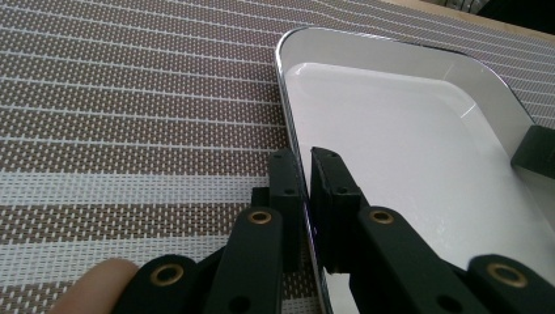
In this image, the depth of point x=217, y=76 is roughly 13.5 centimeters.
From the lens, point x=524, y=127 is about 16.3 centimeters away.
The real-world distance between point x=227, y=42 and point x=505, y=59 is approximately 23.6 centimeters.
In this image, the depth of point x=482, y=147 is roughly 16.6 centimeters.
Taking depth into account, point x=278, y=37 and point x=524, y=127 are 15.2 centimeters apart.
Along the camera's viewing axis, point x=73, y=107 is 10.7 centimeters out.
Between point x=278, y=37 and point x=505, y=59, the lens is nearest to point x=278, y=37.
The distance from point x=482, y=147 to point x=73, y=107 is 20.7 centimeters.
